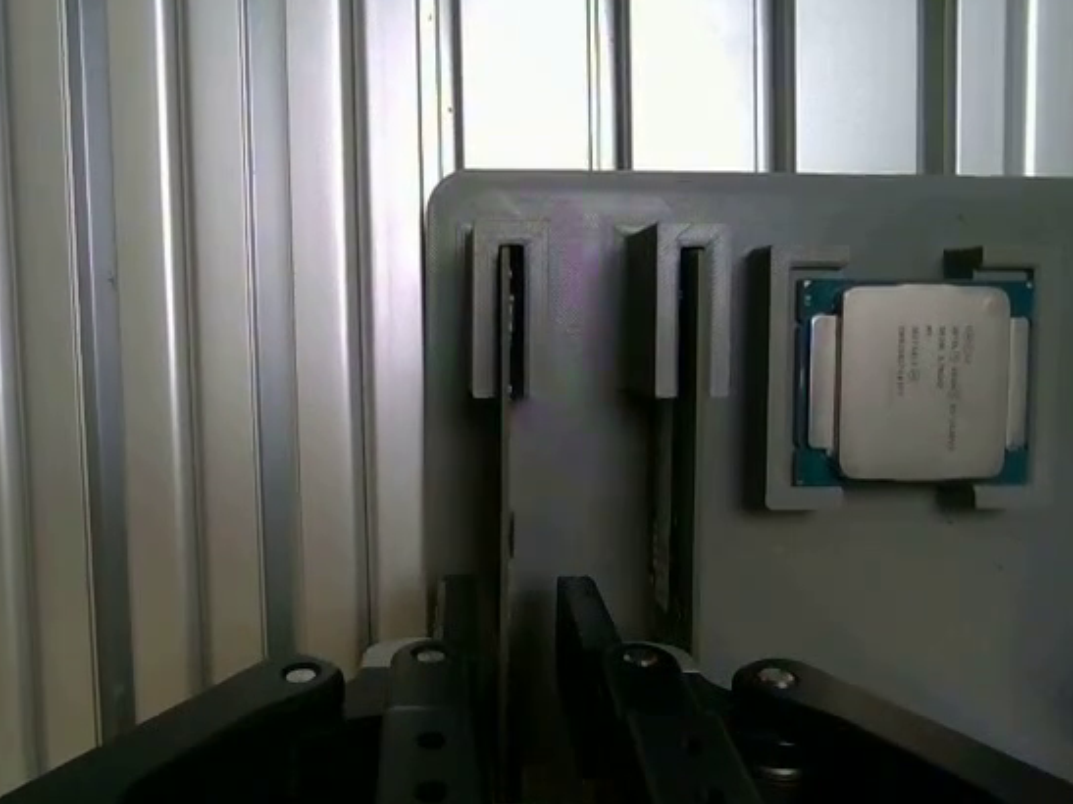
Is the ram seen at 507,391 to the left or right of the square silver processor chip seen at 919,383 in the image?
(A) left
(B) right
A
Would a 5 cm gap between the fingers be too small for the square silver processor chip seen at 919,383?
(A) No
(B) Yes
A
